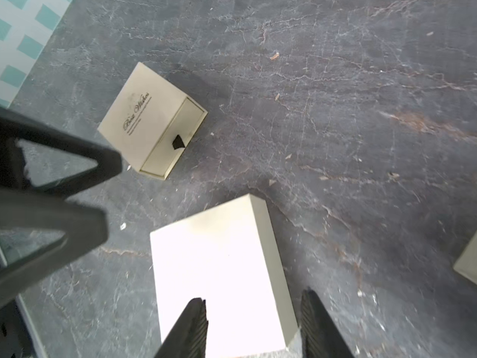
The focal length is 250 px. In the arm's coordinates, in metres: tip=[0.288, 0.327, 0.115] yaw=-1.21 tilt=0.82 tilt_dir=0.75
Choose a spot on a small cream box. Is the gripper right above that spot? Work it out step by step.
Small cream box: at (152, 121)
Going straight down, the gripper lands at: (303, 287)
Gap right in the image ≈ -0.123 m
Gap up in the image ≈ 0.129 m
Image right, in the arm's axes = (cos(yaw), sin(yaw)) = (cos(-1.21), sin(-1.21)) = (0.353, -0.936)
Image up, in the arm's axes = (-sin(yaw), cos(yaw)) = (0.936, 0.353)
Move = gap right · image right + gap up · image up = -0.123 · (0.353, -0.936) + 0.129 · (0.936, 0.353) = (0.077, 0.161) m
Target = tip + move = (0.288, 0.327) + (0.077, 0.161) = (0.365, 0.488) m
Distance to move = √(0.077² + 0.161²) = 0.178 m
Lined up (within 0.02 m)? 0.178 ≥ 0.02, so no
